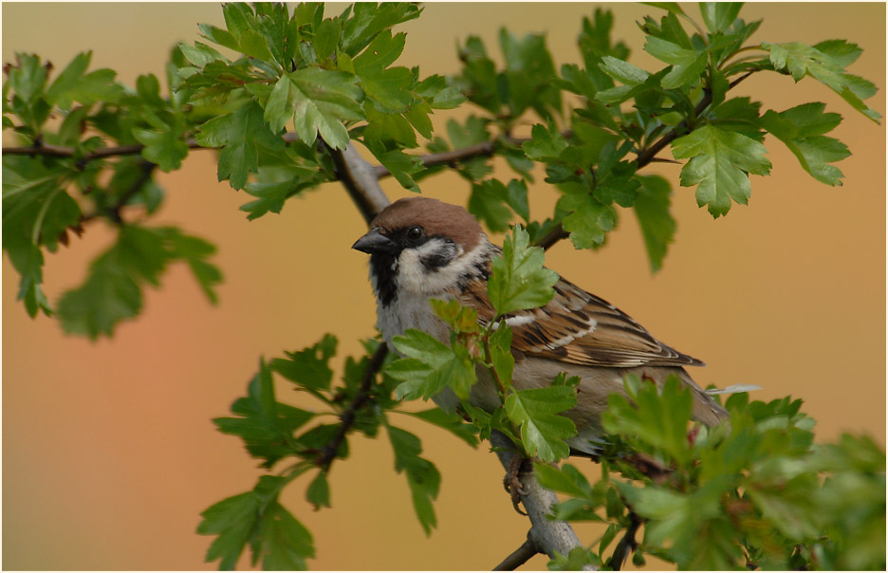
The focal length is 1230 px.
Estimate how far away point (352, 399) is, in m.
0.349
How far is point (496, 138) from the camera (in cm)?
38.0
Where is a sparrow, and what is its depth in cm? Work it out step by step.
Position in the image: (540, 333)
Edges: (363, 236), (713, 424)
Span in pixels = sqrt((713 - 363)^2 + (424 - 236)^2) = 397 px
Actual span: about 12.0 cm
Depth = focal length * actual span / span in pixels = 1230 * 12.0 / 397 = 37.2 cm
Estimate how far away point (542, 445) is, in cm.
27.1
